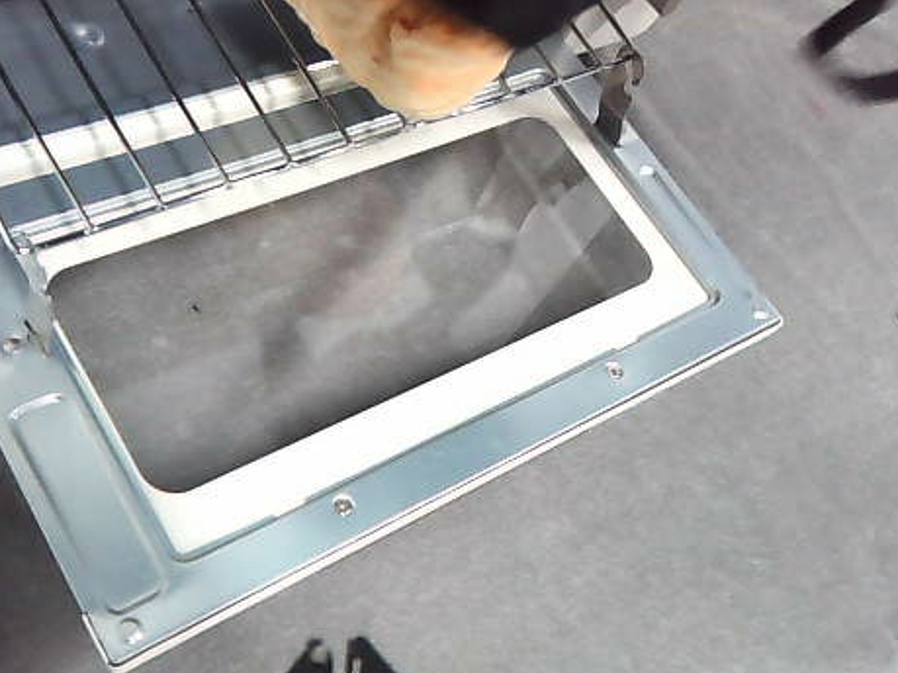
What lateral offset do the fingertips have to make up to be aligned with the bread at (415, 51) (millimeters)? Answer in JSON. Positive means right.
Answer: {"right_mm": 19}
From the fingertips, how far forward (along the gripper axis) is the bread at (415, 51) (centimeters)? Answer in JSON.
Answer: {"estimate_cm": 13.4}
